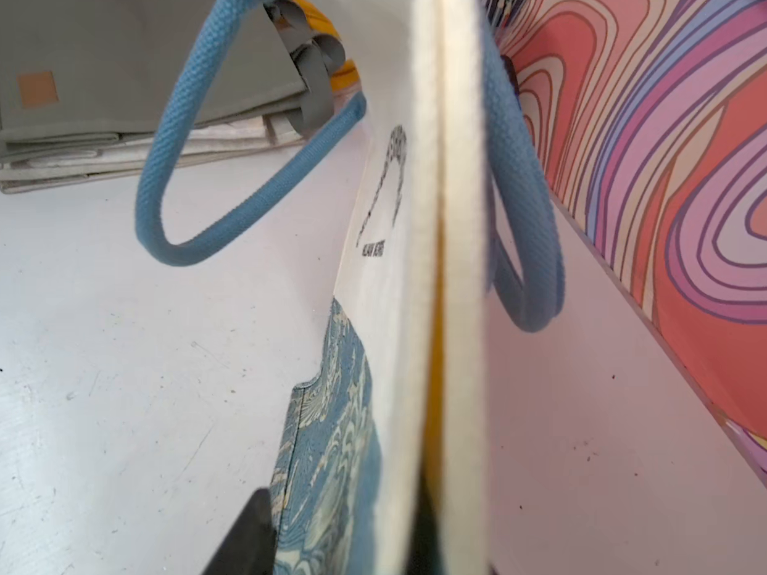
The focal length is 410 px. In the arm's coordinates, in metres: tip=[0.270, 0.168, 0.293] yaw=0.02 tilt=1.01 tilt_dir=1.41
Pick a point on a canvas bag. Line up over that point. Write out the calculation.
Canvas bag: pixel (418, 423)
Spot straight below the gripper: (258, 521)
Error right in the picture ≈ -0.002 m
Error up in the picture ≈ 0.009 m
Picture right, in the arm's axes = (cos(yaw), sin(yaw)) = (cos(0.02), sin(0.02)) = (1.000, 0.020)
Picture up, in the arm's axes = (-sin(yaw), cos(yaw)) = (-0.020, 1.000)
Move = error right × picture right + error up × picture up = -0.002 × (1.000, 0.020) + 0.009 × (-0.020, 1.000) = (-0.002, 0.009) m
Goal = tip + move = (0.270, 0.168) + (-0.002, 0.009) = (0.268, 0.177) m
Distance to move = √((-0.002)² + 0.009²) = 0.009 m
Already lined up (within 0.02 m)? 0.009 < 0.02, so yes
